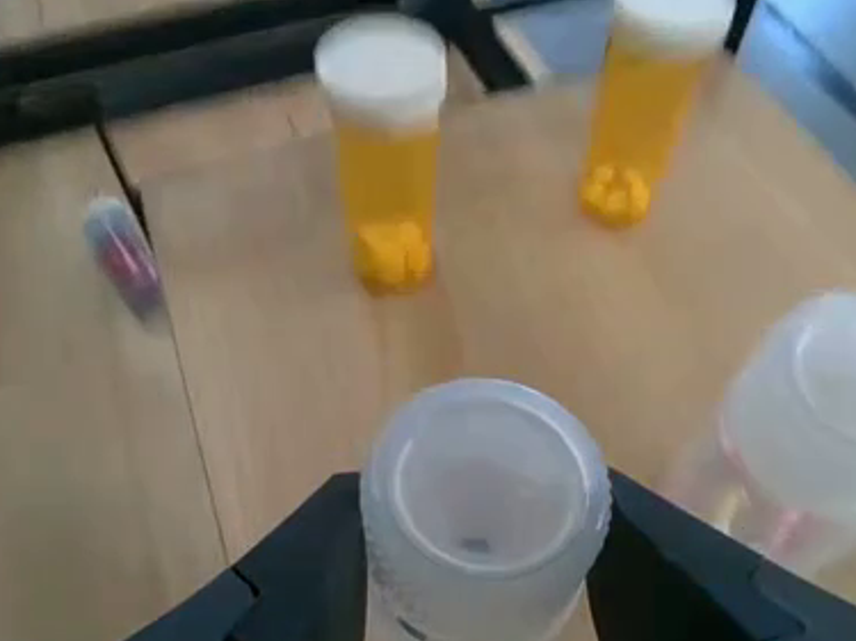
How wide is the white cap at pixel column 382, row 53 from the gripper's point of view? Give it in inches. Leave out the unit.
1.0

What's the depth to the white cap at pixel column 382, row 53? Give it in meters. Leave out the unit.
0.150

